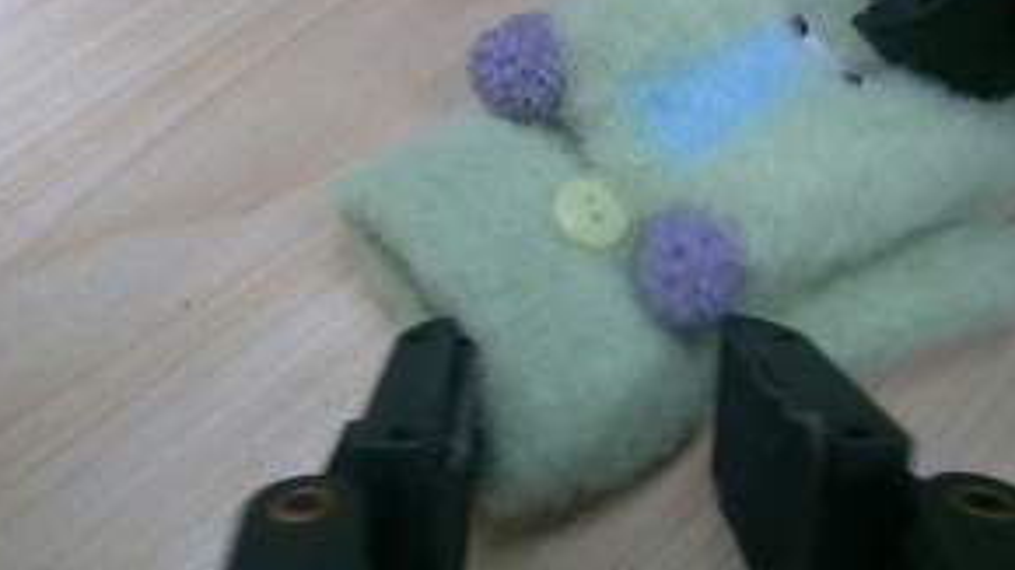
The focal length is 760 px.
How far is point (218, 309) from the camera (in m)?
0.117
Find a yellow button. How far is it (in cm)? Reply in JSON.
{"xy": [593, 215], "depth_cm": 10.7}
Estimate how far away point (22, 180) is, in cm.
12.2
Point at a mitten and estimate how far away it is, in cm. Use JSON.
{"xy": [705, 232], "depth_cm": 10.3}
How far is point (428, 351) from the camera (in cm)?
8.3
